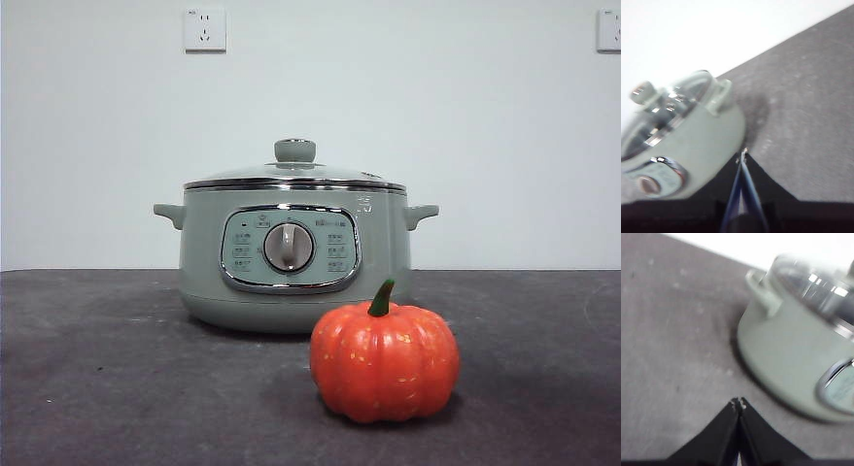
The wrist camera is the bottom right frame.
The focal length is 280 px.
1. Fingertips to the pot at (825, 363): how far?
Approximately 8.3 inches.
